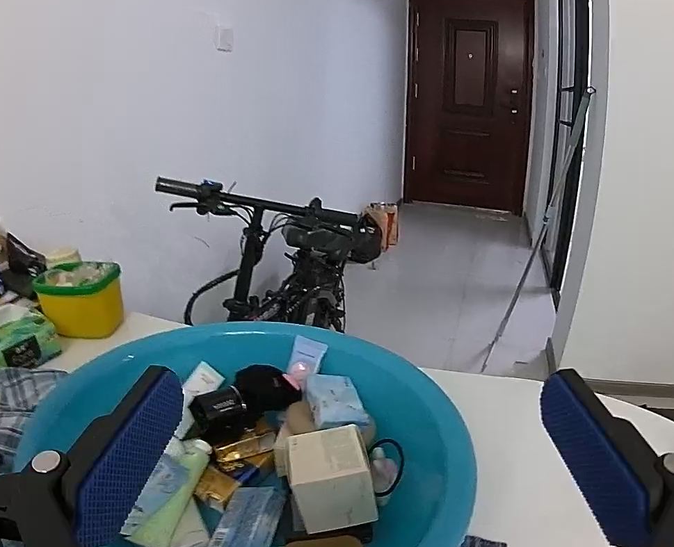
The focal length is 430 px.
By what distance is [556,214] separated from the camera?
259.8 centimetres

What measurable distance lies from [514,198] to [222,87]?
10.903 ft

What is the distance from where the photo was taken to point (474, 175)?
3936mm

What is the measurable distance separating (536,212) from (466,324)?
5.563ft

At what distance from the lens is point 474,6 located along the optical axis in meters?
3.268

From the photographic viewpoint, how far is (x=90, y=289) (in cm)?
53.4

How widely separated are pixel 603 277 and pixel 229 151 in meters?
1.417

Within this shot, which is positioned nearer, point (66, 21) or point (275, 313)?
point (66, 21)

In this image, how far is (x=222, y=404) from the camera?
356 millimetres

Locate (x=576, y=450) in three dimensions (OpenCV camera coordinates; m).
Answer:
(0.055, 0.043, 0.083)

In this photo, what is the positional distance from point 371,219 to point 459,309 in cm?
95.7

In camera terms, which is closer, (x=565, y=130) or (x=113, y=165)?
(x=113, y=165)

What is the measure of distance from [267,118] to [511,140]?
2.864 m

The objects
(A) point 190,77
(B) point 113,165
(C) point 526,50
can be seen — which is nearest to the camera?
(B) point 113,165

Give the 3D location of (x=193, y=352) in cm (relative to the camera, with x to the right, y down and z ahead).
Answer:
(-14.9, 8.3, 42.0)

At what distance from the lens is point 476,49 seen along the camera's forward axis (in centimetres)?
342.9

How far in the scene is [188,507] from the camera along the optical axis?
0.976 feet

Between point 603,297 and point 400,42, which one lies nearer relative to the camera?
point 603,297

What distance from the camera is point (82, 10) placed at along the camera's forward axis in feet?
2.350

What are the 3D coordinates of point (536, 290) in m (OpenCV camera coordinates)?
(1.212, 0.118, 2.407)

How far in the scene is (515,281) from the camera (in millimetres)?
2545

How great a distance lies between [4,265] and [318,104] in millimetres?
1745

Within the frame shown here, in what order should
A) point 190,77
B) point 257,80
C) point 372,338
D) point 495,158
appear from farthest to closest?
point 495,158
point 372,338
point 257,80
point 190,77
